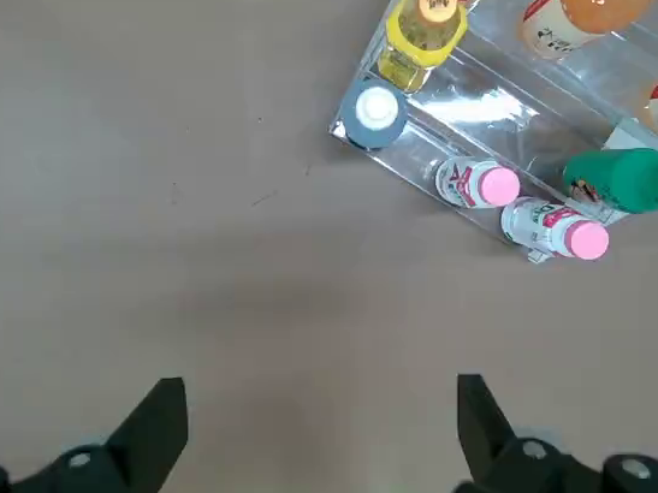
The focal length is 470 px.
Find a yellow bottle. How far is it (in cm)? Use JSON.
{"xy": [422, 34], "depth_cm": 36.7}
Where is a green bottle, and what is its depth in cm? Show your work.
Pixel: (646, 182)
Edge pixels: (648, 148), (648, 211)
Apparent size = 211 - 148 = 63 px
Actual size ≈ 6.1 cm
Distance from the camera = focal length · actual size / apparent size = 470 · 6.1 / 63 = 45.5 cm
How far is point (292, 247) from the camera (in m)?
0.673
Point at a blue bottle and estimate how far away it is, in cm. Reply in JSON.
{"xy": [373, 118], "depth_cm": 43.6}
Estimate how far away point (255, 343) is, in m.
0.690
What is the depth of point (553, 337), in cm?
68.8
